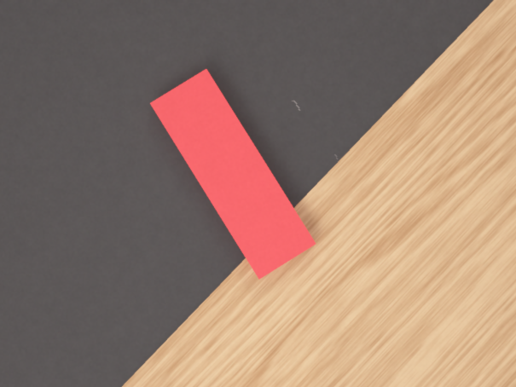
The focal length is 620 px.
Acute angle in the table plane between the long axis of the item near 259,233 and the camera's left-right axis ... 58°
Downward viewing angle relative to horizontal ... 86°
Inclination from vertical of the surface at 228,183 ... 90°
